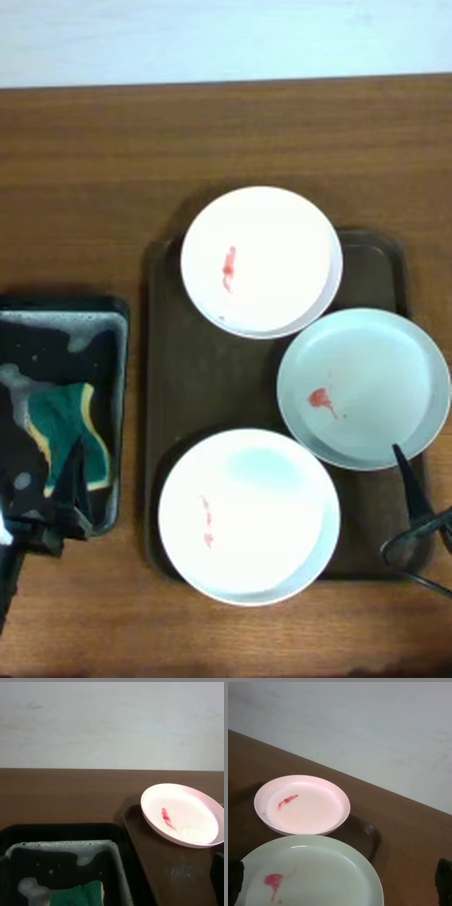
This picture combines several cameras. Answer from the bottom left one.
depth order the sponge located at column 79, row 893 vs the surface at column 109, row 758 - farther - The surface at column 109, row 758.
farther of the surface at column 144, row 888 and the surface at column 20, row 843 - The surface at column 20, row 843.
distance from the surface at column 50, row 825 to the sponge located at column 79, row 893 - 5.0 inches.
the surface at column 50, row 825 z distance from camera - 13.0 inches.
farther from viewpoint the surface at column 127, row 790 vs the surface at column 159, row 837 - The surface at column 127, row 790.
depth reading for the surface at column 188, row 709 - 24.3 inches.
